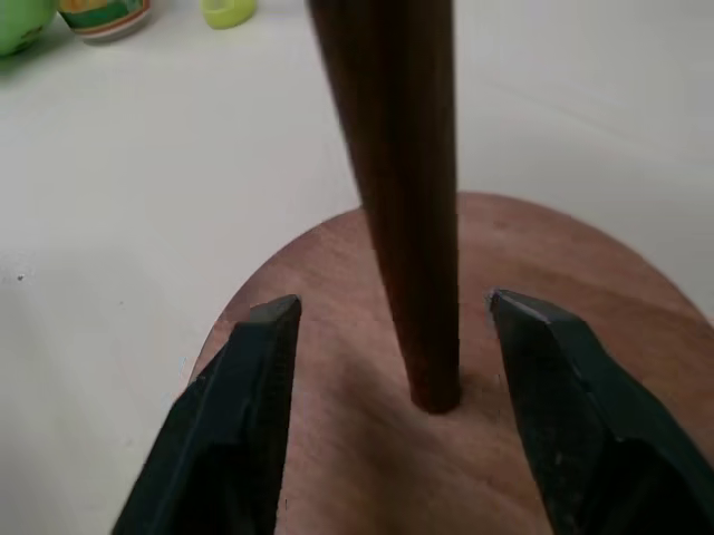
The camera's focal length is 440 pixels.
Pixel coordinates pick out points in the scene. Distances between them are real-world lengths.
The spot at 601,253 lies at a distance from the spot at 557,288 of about 20 mm.
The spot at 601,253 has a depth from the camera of 134 mm.
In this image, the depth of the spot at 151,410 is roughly 146 mm.
